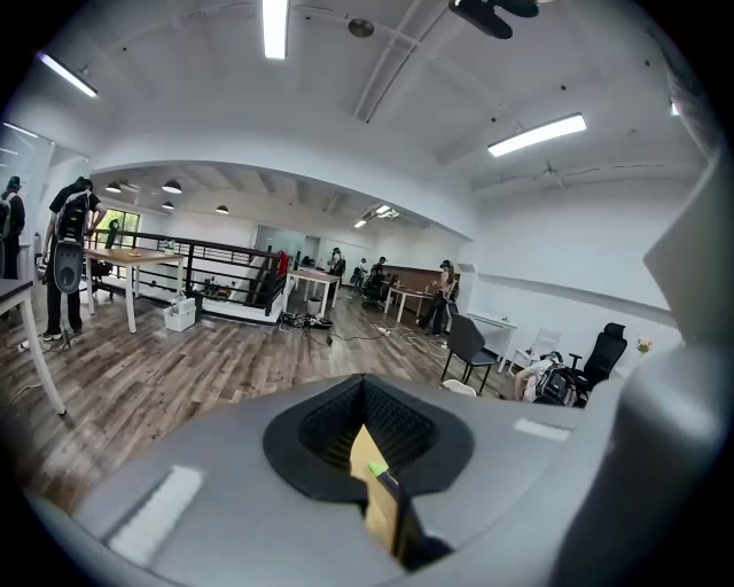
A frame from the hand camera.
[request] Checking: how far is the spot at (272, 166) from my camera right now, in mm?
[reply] 2041 mm
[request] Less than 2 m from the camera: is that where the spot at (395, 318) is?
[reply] Nope
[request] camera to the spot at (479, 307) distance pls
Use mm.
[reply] 3411 mm
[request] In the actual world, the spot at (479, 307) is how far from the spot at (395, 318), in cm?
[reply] 212.6 cm
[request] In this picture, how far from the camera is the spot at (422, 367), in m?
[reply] 2.129 m
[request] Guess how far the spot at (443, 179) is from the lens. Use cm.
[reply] 295.2 cm
